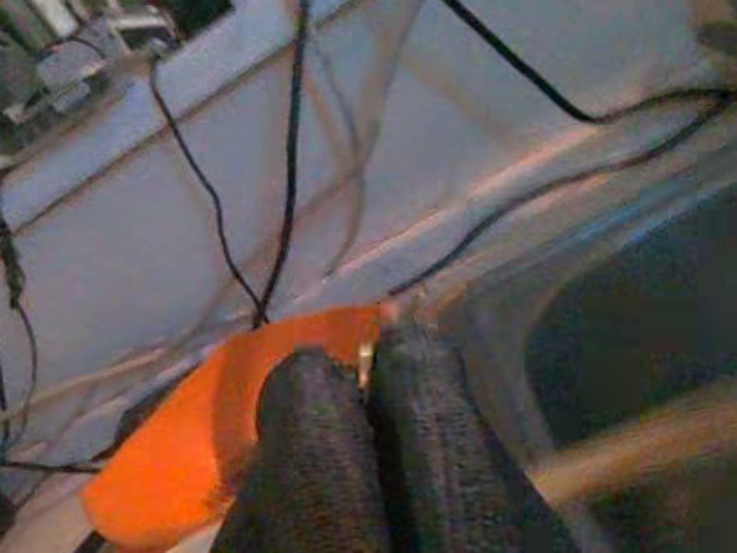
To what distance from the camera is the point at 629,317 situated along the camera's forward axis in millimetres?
463

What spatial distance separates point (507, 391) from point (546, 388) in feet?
0.072

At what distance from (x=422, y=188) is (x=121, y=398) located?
29.0 centimetres

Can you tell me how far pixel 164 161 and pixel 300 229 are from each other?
4.34 inches

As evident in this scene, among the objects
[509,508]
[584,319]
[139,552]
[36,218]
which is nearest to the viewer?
[509,508]

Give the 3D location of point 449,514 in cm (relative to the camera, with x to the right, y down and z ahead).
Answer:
(0.7, 2.0, 6.2)

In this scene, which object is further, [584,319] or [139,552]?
[584,319]

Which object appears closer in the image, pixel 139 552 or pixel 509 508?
pixel 509 508

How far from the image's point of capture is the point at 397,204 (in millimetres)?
550

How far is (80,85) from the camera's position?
0.455m

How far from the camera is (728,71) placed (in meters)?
0.513

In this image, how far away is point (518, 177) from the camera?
54.7cm

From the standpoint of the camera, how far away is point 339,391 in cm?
8.0

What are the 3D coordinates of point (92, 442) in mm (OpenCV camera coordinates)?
(-227, 136, 573)

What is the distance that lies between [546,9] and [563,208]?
0.436 ft

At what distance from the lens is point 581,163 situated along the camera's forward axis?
537 mm

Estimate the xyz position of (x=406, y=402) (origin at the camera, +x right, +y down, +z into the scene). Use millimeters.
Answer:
(4, 13, 77)

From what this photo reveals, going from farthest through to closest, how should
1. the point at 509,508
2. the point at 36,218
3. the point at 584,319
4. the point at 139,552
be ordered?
the point at 36,218 → the point at 584,319 → the point at 139,552 → the point at 509,508

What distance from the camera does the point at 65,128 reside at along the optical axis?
48.0 cm

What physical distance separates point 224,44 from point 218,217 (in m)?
0.120

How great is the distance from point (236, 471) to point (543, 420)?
0.181 metres

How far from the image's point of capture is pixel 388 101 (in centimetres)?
51.6

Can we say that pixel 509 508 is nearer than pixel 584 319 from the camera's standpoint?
Yes
